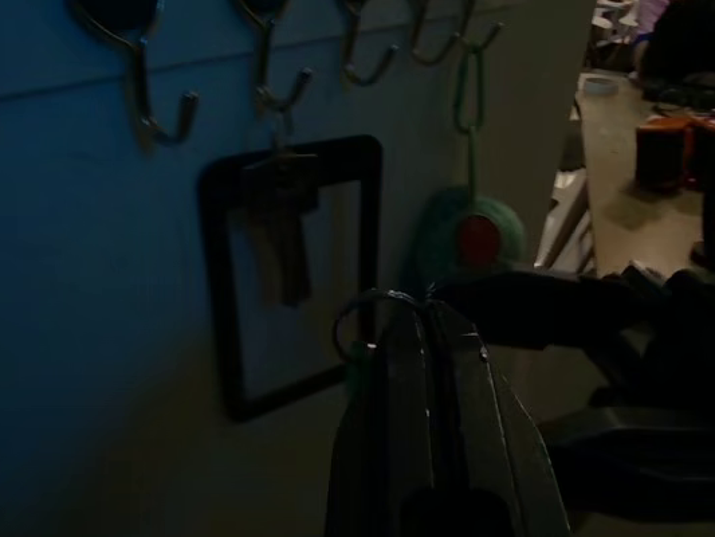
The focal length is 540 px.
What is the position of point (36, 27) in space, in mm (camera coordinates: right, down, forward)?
(-65, -49, 110)

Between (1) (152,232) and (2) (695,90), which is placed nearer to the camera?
(1) (152,232)

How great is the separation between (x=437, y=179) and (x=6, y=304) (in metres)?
0.196

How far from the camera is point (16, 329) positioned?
0.433 feet

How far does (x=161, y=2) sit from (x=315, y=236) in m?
0.092

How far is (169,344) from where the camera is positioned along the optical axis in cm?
17.1

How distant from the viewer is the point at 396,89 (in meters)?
0.214

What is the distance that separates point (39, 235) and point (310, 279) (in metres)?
0.094

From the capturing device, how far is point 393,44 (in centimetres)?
20.3

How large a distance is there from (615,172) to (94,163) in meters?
0.800

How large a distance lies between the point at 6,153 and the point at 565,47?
1.072 feet

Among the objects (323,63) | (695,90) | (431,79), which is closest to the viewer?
(323,63)

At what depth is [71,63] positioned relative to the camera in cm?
11.7

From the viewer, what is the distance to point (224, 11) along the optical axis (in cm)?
14.1

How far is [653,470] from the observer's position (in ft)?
0.386

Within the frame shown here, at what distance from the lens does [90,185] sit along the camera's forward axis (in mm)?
132

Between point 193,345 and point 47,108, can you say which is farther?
point 193,345

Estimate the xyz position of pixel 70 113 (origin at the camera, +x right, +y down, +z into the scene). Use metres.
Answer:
(-0.064, -0.035, 0.121)

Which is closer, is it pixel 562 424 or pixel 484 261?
pixel 562 424

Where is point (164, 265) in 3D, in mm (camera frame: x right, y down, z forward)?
(-56, -1, 158)

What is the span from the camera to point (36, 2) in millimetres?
108

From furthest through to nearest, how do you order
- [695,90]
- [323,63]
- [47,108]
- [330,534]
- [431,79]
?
1. [695,90]
2. [431,79]
3. [323,63]
4. [47,108]
5. [330,534]

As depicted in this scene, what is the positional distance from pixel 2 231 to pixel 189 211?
0.159 ft
